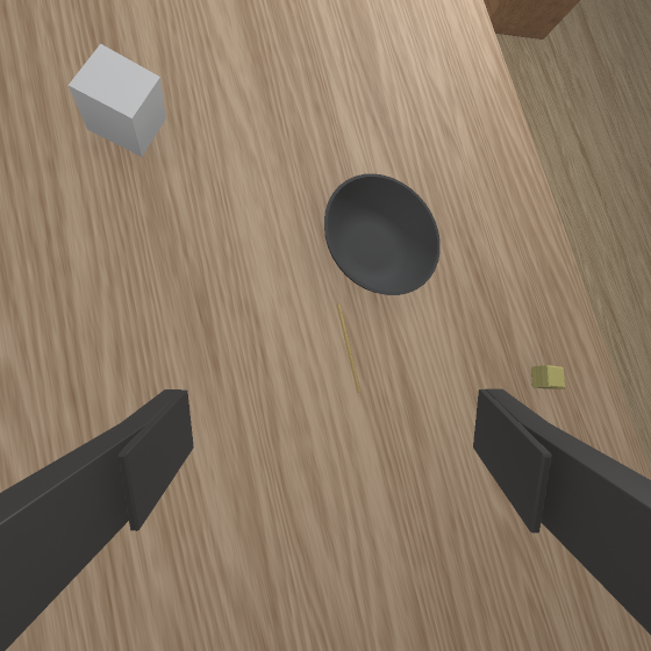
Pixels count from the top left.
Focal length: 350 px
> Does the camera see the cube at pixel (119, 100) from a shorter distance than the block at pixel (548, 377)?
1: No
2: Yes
2: Yes
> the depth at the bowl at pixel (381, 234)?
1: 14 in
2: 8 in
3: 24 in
1: 14 in
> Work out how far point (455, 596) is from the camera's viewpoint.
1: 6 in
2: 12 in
2: 12 in
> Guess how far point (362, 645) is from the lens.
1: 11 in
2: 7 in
1: 11 in
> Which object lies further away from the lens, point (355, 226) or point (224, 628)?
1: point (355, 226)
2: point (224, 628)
1: point (355, 226)
